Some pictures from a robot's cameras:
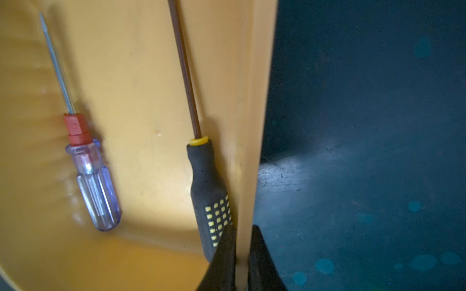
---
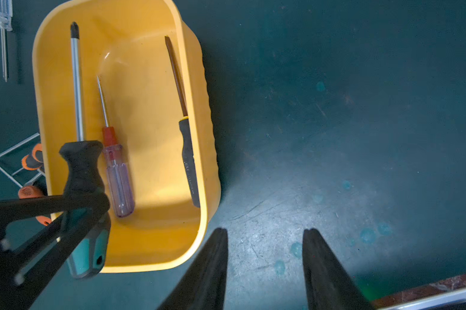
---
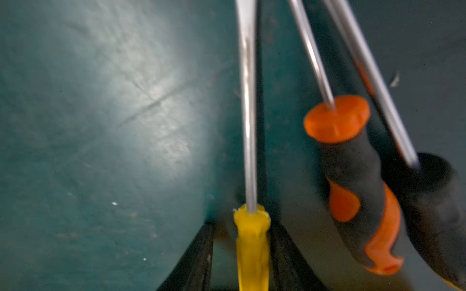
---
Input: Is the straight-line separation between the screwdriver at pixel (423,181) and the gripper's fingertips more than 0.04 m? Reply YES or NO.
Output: YES.
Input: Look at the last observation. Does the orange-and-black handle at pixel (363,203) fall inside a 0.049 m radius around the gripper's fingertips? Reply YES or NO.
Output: NO.
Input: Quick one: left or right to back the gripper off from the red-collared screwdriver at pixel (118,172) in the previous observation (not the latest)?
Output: Right.
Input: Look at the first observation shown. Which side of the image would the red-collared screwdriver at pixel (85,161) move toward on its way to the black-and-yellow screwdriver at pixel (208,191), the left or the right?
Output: Right.
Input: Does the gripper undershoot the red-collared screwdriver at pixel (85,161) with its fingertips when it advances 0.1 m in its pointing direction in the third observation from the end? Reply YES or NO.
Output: NO.
